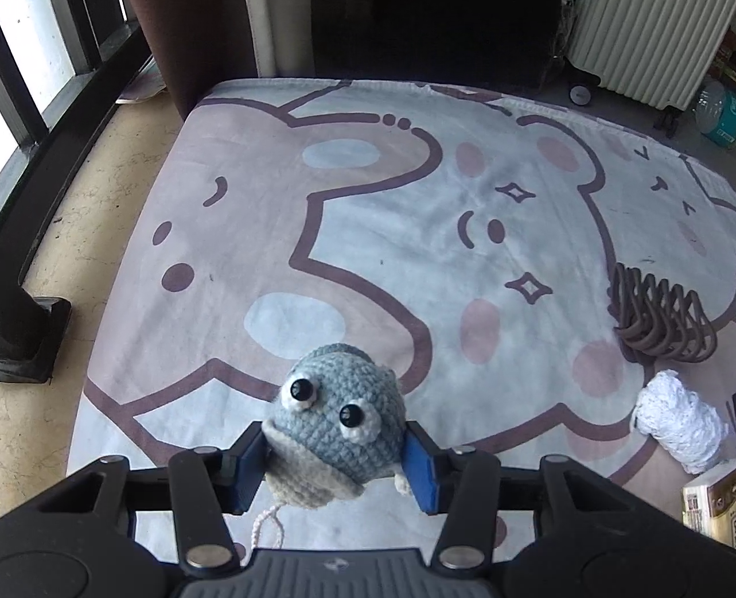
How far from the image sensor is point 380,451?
0.420 ft

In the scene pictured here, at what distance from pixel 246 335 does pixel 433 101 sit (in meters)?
0.303

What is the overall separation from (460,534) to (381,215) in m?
0.278

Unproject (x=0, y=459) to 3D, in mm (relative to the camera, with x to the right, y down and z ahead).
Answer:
(-309, 130, 242)

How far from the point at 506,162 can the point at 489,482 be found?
34.9 centimetres

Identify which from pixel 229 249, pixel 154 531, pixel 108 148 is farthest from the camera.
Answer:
pixel 108 148

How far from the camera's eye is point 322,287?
0.286m

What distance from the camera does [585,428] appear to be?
0.246 m

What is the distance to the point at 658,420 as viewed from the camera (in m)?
0.227

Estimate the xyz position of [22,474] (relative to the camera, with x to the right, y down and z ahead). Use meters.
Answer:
(-0.279, 0.138, 0.241)

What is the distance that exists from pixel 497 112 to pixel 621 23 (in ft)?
1.887

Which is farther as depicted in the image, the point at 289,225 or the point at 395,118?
the point at 395,118

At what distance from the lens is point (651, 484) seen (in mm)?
228

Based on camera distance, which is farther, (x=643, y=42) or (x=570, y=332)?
(x=643, y=42)

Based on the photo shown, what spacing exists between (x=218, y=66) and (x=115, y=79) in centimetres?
12.3

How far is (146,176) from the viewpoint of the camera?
418mm

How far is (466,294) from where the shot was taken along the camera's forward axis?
29.0 centimetres

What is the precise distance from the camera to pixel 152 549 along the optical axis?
7.54 inches

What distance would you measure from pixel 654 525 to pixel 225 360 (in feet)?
0.802

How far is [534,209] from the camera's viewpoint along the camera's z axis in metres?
0.343

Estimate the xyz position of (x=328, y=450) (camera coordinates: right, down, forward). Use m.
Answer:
(-0.012, 0.046, 0.125)

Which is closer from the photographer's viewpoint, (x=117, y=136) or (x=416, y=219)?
(x=416, y=219)

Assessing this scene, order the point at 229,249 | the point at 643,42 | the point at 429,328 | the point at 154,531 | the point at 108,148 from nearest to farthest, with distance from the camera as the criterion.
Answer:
the point at 154,531 < the point at 429,328 < the point at 229,249 < the point at 108,148 < the point at 643,42
